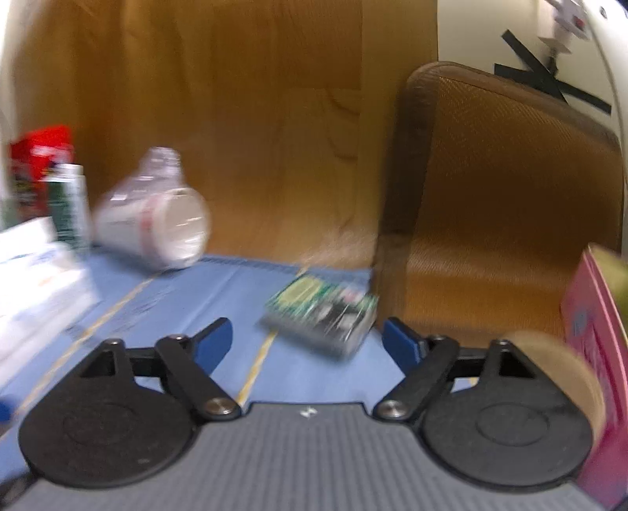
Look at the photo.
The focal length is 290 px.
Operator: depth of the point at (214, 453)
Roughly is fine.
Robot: 4 cm
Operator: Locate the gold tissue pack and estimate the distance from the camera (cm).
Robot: No gold tissue pack in view
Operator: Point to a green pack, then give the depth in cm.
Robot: (320, 314), 20 cm
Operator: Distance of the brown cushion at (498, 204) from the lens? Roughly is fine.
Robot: 26 cm
